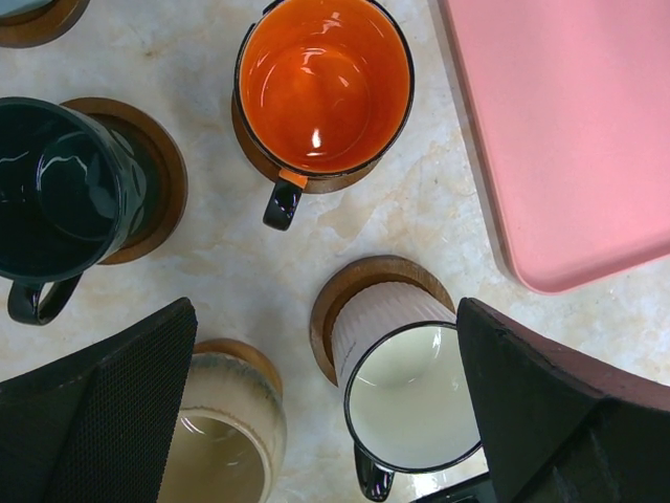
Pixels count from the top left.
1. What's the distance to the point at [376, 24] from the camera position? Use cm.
~22.3 cm
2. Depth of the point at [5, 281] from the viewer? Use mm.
~308 mm
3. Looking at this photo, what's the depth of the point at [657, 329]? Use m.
~0.369 m
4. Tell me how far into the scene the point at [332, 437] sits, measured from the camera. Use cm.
~35.7 cm
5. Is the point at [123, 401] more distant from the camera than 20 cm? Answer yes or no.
No
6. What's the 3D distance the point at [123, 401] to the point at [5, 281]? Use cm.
~28.4 cm
